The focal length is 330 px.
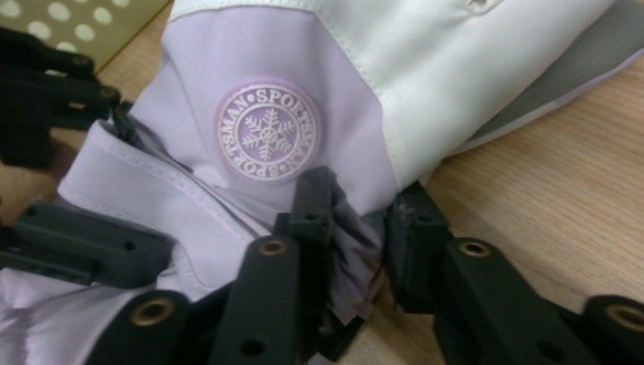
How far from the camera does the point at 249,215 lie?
0.10m

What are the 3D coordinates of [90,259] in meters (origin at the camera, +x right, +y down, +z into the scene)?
(-0.059, 0.020, 0.083)

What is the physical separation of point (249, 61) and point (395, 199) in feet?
0.17

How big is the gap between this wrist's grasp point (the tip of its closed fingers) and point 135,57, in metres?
0.18

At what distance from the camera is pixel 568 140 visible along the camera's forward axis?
0.11 m

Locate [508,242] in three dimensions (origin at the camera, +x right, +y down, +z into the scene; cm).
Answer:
(6.1, 2.0, 10.7)

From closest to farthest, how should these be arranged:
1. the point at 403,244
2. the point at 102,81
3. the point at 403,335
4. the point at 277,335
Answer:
the point at 277,335 → the point at 403,244 → the point at 403,335 → the point at 102,81

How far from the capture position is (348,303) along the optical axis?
0.09 m

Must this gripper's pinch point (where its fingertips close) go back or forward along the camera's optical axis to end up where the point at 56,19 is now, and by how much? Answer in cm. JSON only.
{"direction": "forward", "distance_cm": 7.3}

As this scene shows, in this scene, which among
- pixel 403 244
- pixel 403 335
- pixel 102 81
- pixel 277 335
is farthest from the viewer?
pixel 102 81

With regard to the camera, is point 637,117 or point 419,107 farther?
point 637,117

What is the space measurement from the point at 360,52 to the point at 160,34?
0.18 meters

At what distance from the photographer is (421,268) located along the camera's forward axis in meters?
0.07

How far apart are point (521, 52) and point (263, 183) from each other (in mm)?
73

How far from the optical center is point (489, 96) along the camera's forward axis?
82 millimetres

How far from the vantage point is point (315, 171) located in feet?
0.31

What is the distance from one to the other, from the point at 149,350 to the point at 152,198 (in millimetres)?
59

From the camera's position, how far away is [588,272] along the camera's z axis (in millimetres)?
98

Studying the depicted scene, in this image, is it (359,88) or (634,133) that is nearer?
(359,88)

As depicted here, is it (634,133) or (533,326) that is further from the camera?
(634,133)

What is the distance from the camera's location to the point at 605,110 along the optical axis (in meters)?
0.11

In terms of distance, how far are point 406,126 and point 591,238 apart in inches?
2.80

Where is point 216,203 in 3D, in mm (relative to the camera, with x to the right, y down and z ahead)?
(-30, 6, 96)

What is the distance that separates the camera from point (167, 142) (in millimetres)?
100

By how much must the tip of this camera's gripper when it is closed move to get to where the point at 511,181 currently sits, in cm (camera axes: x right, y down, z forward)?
(5.7, -0.7, 0.2)

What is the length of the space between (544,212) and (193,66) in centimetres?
11.6

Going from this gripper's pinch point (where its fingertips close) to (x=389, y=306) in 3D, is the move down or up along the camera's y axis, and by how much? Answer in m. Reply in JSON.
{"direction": "down", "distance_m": 0.034}
